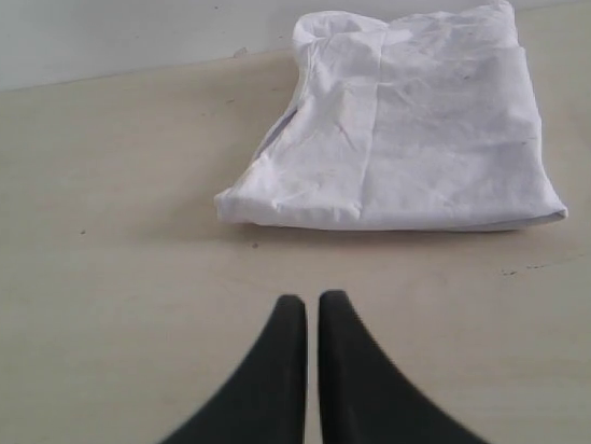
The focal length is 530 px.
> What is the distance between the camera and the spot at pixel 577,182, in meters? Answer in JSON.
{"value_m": 0.374}
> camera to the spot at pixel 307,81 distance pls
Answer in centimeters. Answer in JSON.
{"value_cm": 50.7}
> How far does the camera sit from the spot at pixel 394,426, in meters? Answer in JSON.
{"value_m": 0.069}
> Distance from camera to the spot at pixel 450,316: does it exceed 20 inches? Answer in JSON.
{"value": false}
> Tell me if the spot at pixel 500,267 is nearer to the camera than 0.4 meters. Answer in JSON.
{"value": true}
